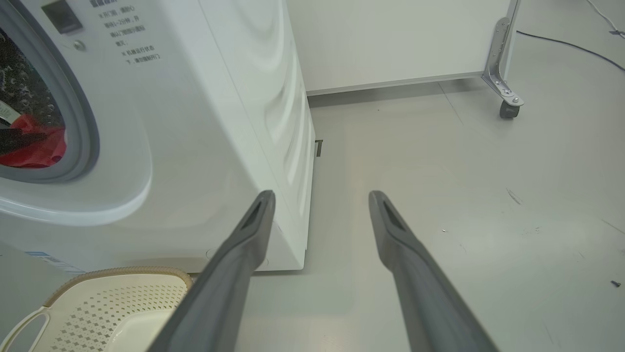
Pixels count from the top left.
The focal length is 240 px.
distance from camera to the point at x=294, y=283? A rough figure will do.
Answer: The photo places the point at x=294, y=283 at a depth of 0.52 m.
distance from camera to the point at x=87, y=81? A rough figure will do.
Answer: The photo places the point at x=87, y=81 at a depth of 0.23 m.
distance from camera to the point at x=486, y=245? A rough figure will do.
Answer: The photo places the point at x=486, y=245 at a depth of 0.49 m.
distance from camera to the point at x=319, y=248? A rough figure will do.
Answer: The photo places the point at x=319, y=248 at a depth of 0.56 m.
distance from camera to the point at x=341, y=123? A rough figure will do.
Answer: The photo places the point at x=341, y=123 at a depth of 0.87 m.
